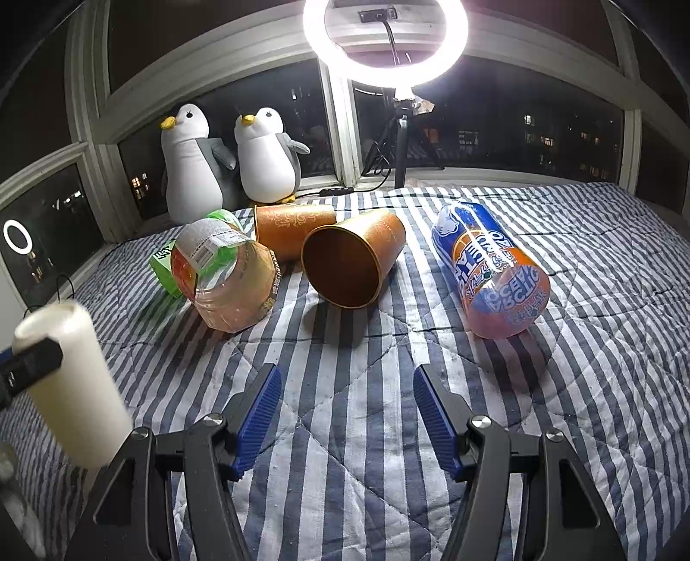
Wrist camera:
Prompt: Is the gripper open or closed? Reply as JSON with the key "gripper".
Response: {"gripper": "open"}

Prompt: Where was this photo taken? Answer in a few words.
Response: Indoors by windows at night

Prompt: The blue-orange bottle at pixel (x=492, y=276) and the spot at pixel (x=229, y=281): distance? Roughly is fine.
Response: Approximately 183 mm

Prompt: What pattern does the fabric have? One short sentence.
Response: The fabric has dark blue and white stripes.

